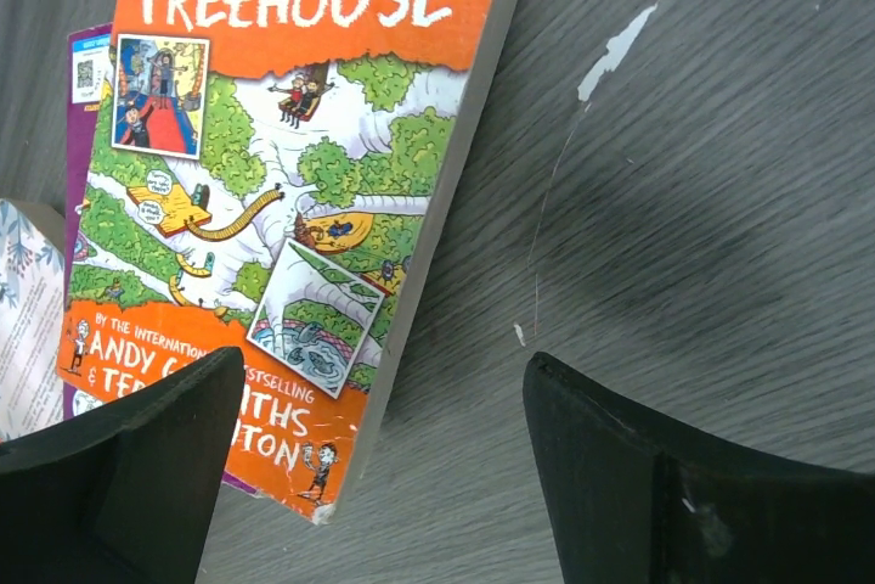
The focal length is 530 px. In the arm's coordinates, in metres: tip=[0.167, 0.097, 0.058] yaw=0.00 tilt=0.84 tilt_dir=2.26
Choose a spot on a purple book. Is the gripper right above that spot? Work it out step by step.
Purple book: pixel (88, 41)
Where the gripper would land: (468, 317)
Error right in the image ≈ -0.183 m
Error up in the image ≈ 0.108 m
Image right, in the arm's axes = (cos(yaw), sin(yaw)) = (cos(0.00), sin(0.00)) = (1.000, 0.000)
Image up, in the arm's axes = (-sin(yaw), cos(yaw)) = (0.000, 1.000)
Move = error right * image right + error up * image up = -0.183 * (1.000, 0.000) + 0.108 * (0.000, 1.000) = (-0.183, 0.108) m
Goal = tip + move = (0.167, 0.097) + (-0.183, 0.108) = (-0.016, 0.205) m
Distance to move = sqrt((-0.183)^2 + 0.108^2) = 0.212 m
Lined up (within 0.02 m)? 0.212 >= 0.02, so no
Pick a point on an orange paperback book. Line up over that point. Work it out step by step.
Orange paperback book: pixel (281, 142)
Where the gripper would land: (468, 317)
Error right in the image ≈ -0.042 m
Error up in the image ≈ 0.060 m
Image right, in the arm's axes = (cos(yaw), sin(yaw)) = (cos(0.00), sin(0.00)) = (1.000, 0.000)
Image up, in the arm's axes = (-sin(yaw), cos(yaw)) = (0.000, 1.000)
Move = error right * image right + error up * image up = -0.042 * (1.000, 0.000) + 0.060 * (0.000, 1.000) = (-0.042, 0.060) m
Goal = tip + move = (0.167, 0.097) + (-0.042, 0.060) = (0.125, 0.157) m
Distance to move = sqrt((-0.042)^2 + 0.060^2) = 0.073 m
Lined up already (within 0.02 m)? 0.073 >= 0.02, so no
